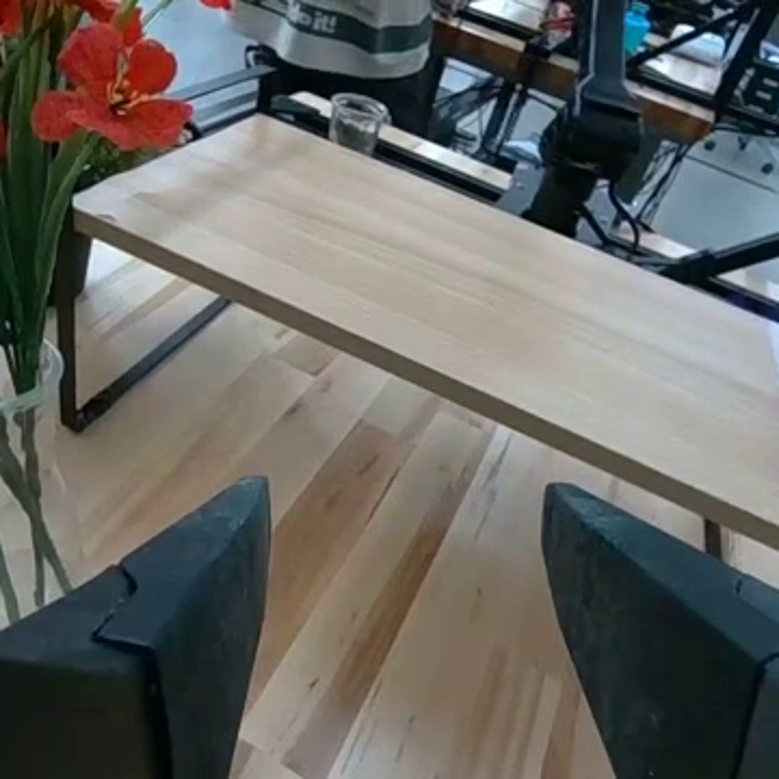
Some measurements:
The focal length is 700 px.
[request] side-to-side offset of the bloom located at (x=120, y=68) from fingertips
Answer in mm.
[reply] 67 millimeters left, approximately.
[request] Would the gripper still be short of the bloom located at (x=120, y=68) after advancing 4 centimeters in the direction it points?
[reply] Yep.
